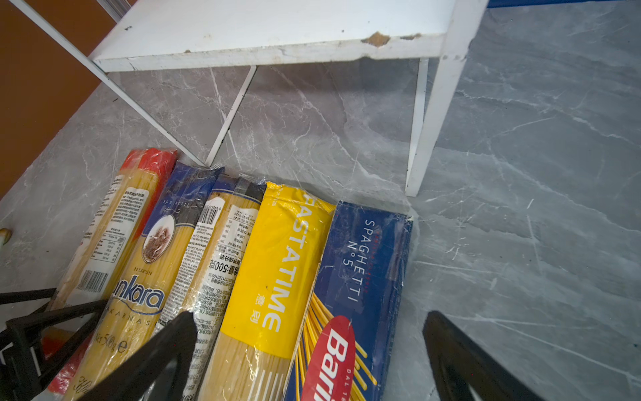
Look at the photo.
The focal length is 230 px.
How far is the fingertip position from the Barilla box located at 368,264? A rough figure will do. 0.11 m
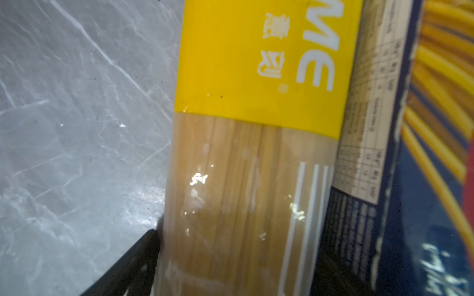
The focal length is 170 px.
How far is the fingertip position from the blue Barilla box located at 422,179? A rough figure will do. 0.09 m
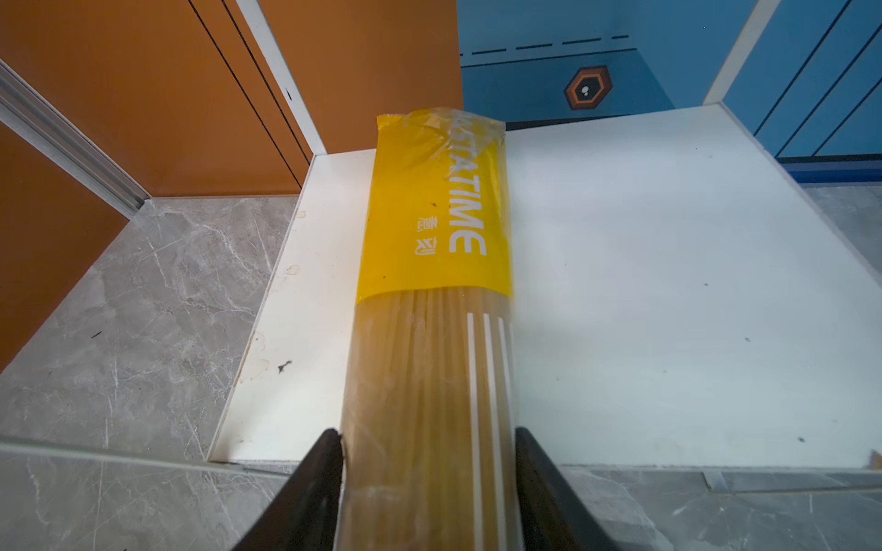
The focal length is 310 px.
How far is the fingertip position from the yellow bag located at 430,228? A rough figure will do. 0.08 m
